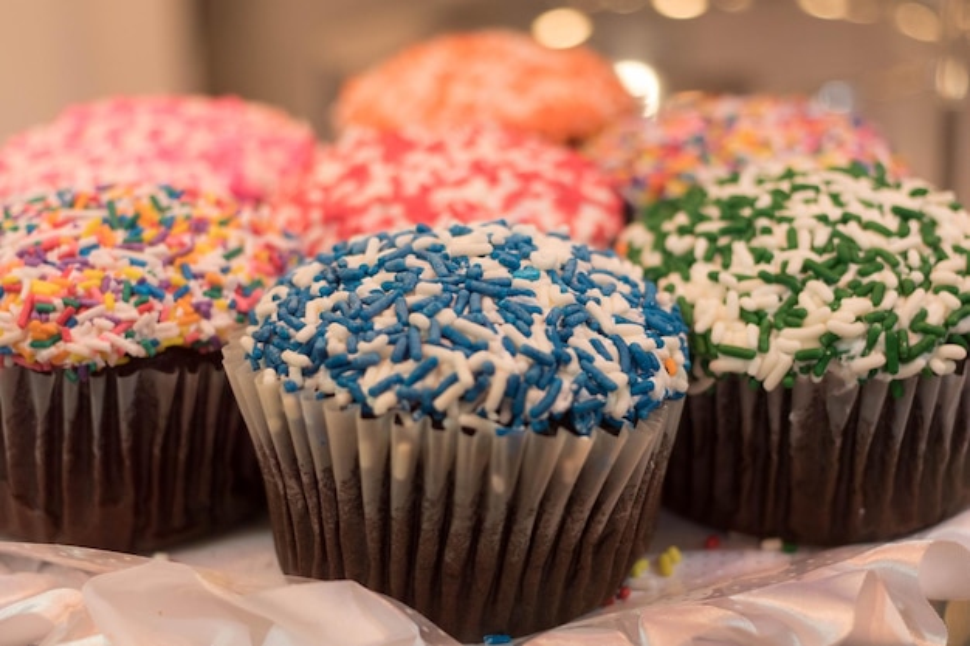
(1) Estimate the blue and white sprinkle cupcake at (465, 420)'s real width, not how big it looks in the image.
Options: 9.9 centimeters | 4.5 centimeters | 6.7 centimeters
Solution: 6.7 centimeters
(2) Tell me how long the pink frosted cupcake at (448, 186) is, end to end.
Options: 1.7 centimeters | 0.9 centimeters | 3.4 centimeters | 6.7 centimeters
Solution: 6.7 centimeters
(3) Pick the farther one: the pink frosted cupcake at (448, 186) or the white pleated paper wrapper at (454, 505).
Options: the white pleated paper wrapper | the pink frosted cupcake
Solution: the pink frosted cupcake
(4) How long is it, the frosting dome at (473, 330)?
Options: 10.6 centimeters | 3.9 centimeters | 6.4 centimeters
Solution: 6.4 centimeters
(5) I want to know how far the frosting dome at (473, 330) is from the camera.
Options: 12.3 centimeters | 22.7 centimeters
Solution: 22.7 centimeters
